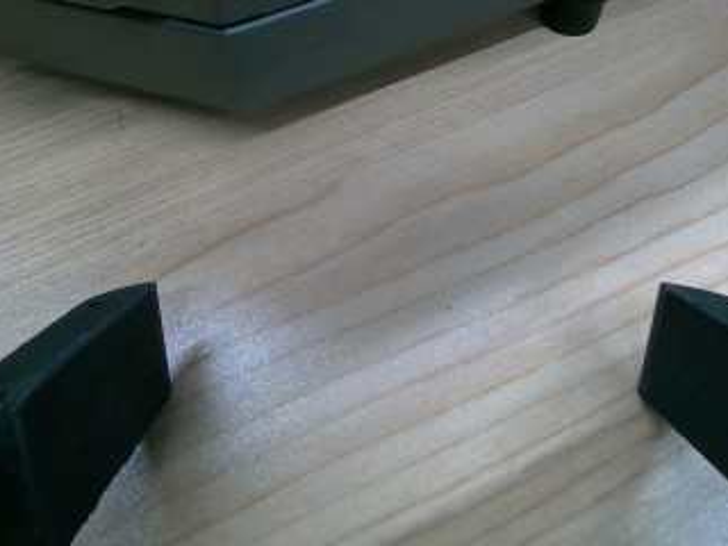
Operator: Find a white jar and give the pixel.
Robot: Not in this picture
Operator: Where in the image do you see the light wooden table, and how far from the camera (in metres)?
Robot: (x=417, y=260), 0.147 m
